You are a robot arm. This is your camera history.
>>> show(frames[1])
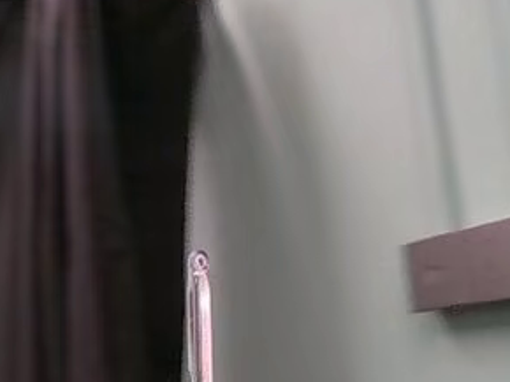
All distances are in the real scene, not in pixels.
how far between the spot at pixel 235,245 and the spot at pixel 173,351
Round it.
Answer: 0.2m.
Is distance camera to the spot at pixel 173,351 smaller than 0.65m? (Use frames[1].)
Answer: No.
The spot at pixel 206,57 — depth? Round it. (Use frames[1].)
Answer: 1.4m.
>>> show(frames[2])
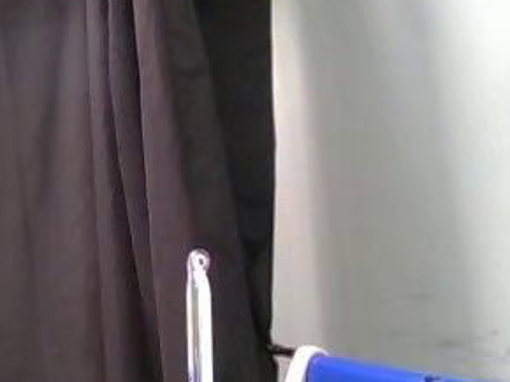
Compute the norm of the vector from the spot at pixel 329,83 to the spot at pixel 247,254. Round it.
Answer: 0.3m.
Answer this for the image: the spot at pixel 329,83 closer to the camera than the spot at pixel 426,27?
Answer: No.
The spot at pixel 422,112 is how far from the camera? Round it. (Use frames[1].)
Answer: 0.9m.
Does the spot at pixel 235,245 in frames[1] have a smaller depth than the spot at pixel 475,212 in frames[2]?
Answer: No.
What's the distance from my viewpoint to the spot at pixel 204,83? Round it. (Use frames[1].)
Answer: 1.4m.
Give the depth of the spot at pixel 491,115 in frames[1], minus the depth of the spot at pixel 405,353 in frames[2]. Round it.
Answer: -0.2m.
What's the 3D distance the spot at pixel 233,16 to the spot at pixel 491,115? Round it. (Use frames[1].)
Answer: 0.6m.
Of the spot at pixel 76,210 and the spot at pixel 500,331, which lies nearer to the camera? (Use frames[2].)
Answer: The spot at pixel 500,331.
